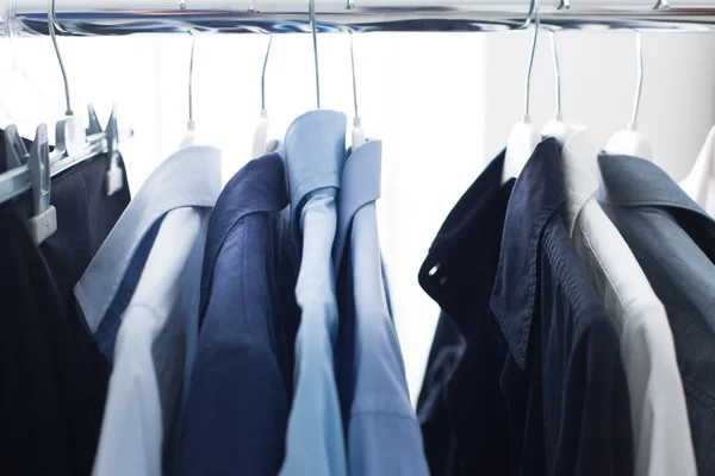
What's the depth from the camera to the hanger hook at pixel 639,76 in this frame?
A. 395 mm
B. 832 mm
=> B
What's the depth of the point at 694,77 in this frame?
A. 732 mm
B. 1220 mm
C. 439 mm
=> B
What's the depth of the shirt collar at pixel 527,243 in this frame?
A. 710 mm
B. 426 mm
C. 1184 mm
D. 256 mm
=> A
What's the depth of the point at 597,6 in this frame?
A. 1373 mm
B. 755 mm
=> B
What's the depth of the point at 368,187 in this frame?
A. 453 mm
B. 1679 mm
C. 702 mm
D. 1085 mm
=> C
